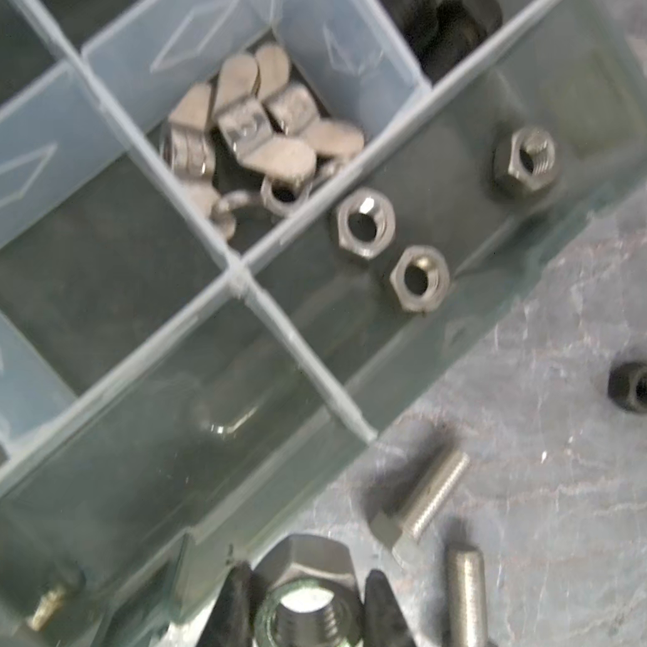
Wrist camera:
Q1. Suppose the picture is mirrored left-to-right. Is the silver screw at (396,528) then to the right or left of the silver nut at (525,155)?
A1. right

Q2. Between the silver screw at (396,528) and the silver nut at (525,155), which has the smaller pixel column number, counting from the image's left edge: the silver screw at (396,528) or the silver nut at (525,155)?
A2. the silver screw

